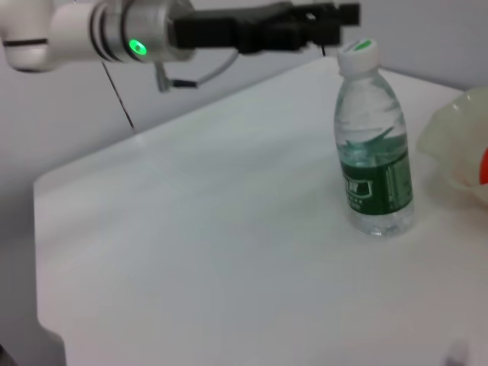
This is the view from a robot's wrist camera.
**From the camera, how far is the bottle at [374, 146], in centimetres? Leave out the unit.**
38.9

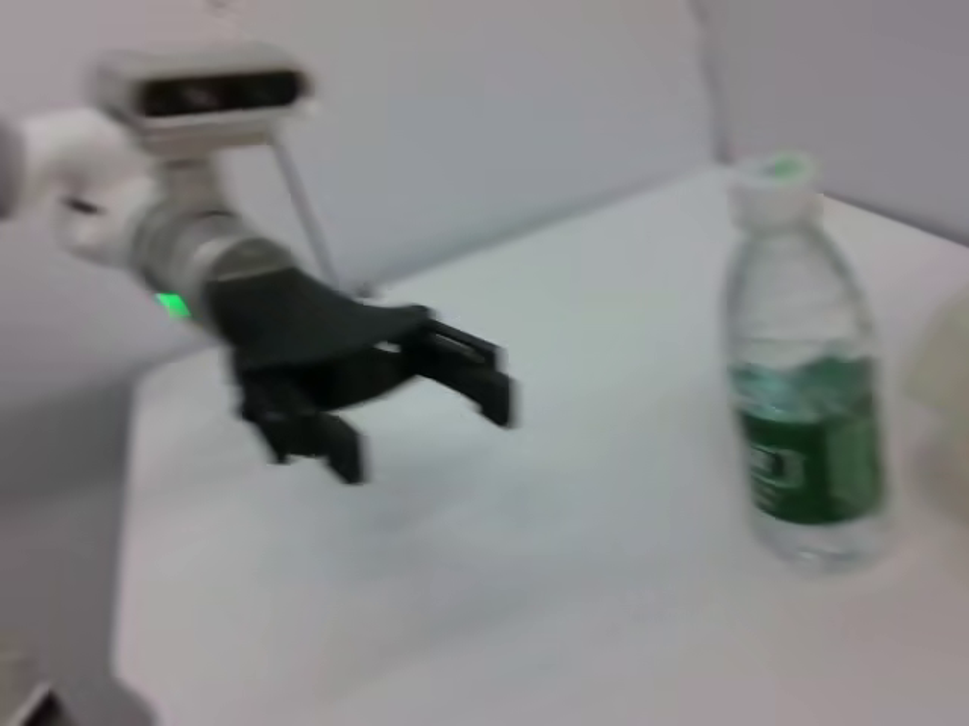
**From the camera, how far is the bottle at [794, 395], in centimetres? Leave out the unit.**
37.5

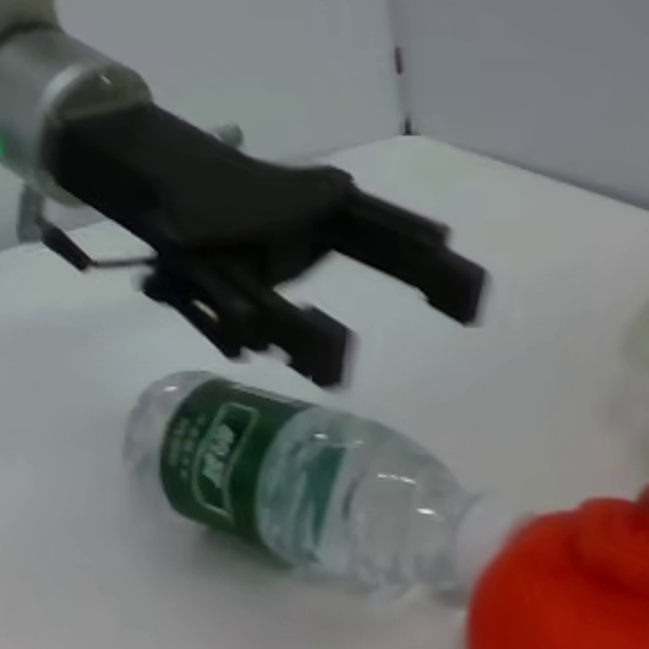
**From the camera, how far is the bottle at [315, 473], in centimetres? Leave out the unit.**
49.3

